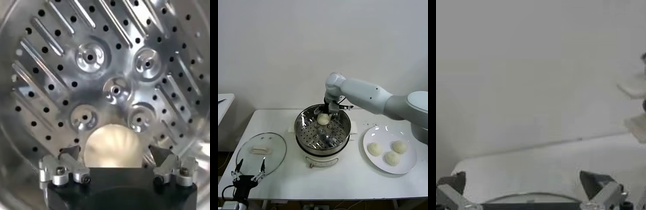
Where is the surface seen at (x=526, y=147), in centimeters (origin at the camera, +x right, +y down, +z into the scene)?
(-4.0, 11.0, 73.9)

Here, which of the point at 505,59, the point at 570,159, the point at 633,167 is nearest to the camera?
the point at 633,167

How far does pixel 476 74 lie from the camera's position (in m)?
0.689

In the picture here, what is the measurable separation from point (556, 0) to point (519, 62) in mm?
163

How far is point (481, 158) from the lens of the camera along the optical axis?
0.719 meters

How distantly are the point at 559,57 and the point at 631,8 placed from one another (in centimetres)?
19.1

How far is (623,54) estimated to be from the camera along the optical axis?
0.690m

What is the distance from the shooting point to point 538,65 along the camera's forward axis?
2.260ft

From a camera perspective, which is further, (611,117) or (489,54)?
(611,117)

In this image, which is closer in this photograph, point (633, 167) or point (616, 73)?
point (633, 167)

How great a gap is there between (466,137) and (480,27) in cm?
27.8

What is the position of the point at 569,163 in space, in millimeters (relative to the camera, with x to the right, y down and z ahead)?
(59, 126, 619)

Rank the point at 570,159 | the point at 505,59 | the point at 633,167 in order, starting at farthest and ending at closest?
the point at 505,59 > the point at 570,159 > the point at 633,167

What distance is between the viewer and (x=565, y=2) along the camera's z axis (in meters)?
0.656

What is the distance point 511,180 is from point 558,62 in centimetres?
29.7

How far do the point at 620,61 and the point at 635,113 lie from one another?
0.442ft

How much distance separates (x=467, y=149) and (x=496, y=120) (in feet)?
0.373

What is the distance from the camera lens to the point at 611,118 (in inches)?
28.64

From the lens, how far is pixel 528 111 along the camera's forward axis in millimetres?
716

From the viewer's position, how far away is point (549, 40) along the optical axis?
67.5 cm

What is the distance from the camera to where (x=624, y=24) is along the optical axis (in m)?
0.673

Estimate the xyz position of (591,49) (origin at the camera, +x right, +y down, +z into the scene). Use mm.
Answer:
(115, -129, 685)
